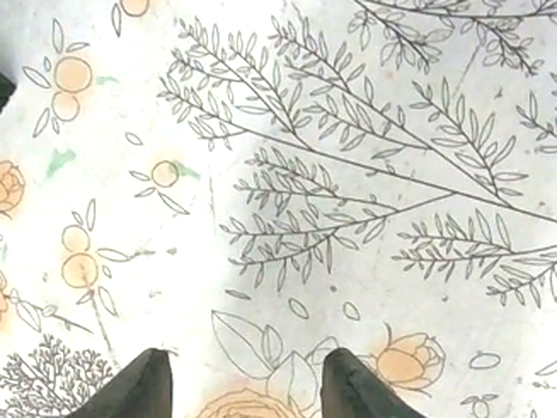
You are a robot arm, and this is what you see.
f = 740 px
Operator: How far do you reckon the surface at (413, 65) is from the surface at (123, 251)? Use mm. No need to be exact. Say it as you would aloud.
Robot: one hundred two millimetres
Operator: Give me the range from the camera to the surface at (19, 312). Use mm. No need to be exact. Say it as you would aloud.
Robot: two hundred thirty-seven millimetres
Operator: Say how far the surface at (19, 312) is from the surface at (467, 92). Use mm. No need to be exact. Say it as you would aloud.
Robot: one hundred fifty-four millimetres
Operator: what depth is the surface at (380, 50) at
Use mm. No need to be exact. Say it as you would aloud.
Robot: two hundred ten millimetres
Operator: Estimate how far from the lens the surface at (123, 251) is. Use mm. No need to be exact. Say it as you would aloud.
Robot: two hundred twenty-eight millimetres
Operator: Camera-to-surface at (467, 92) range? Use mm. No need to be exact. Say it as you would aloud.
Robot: two hundred six millimetres
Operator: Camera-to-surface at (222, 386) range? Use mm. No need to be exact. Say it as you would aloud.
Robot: two hundred twenty-three millimetres
